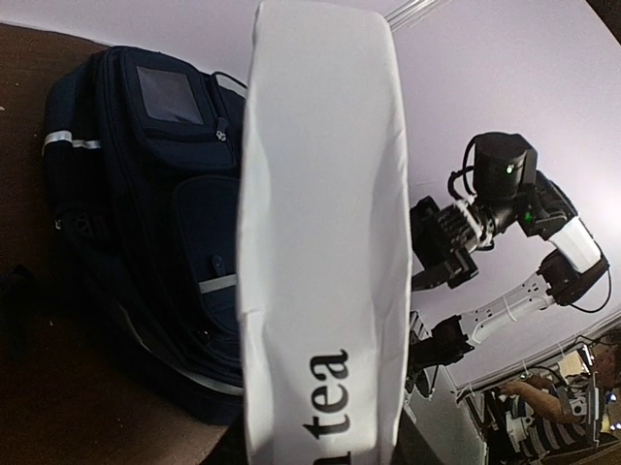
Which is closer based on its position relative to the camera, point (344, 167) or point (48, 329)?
point (344, 167)

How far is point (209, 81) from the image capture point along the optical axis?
37.0cm

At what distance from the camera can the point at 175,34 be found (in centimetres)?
48.3

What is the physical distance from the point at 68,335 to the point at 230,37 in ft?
2.049

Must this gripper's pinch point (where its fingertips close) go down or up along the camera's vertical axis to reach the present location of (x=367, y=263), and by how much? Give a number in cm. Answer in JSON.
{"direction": "up", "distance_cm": 4.9}

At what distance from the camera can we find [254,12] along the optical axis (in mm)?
537

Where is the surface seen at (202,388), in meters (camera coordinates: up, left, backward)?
(-0.122, 0.096, -0.241)

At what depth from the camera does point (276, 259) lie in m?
0.064

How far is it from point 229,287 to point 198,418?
131mm

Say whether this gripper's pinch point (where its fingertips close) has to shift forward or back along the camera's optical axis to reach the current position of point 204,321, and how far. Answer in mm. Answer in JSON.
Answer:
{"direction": "forward", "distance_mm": 148}

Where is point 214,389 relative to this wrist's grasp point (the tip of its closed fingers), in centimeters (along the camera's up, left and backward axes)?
(-7.0, 8.7, -15.1)

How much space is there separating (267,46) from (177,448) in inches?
11.58

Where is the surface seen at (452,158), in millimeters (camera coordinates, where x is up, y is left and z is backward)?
(217, -345, -775)

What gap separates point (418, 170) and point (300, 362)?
32.84 inches

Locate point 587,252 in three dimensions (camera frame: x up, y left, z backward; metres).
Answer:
(-0.016, -0.435, -0.405)

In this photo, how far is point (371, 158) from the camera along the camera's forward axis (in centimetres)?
6.8

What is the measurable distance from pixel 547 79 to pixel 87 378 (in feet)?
3.346

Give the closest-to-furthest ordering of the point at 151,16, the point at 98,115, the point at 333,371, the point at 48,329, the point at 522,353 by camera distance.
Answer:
the point at 333,371 < the point at 48,329 < the point at 98,115 < the point at 151,16 < the point at 522,353

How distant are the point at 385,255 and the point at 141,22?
600 mm

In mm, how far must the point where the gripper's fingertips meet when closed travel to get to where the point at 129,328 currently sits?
202

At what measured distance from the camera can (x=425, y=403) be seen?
2.098 feet

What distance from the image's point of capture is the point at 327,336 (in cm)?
6.2

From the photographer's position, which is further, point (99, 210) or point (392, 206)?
point (99, 210)

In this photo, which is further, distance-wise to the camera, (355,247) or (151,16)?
(151,16)

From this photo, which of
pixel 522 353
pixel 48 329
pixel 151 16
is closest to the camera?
pixel 48 329

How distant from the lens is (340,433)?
5.8 cm

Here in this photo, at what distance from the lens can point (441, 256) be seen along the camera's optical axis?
1.105ft
